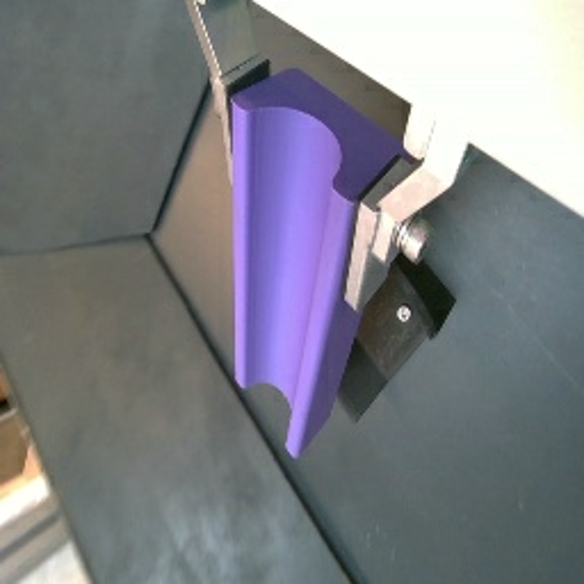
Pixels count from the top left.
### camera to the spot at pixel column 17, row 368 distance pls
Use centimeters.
Roughly 42.0 centimeters from the viewpoint.

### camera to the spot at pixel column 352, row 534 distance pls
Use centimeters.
Roughly 36.2 centimeters from the viewpoint.

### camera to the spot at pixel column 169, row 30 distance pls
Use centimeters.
Roughly 34.8 centimeters from the viewpoint.

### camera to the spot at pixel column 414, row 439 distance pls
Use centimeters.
Roughly 31.3 centimeters from the viewpoint.

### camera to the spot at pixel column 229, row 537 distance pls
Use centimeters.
Roughly 37.1 centimeters from the viewpoint.

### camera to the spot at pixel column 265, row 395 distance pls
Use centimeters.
Roughly 39.9 centimeters from the viewpoint.

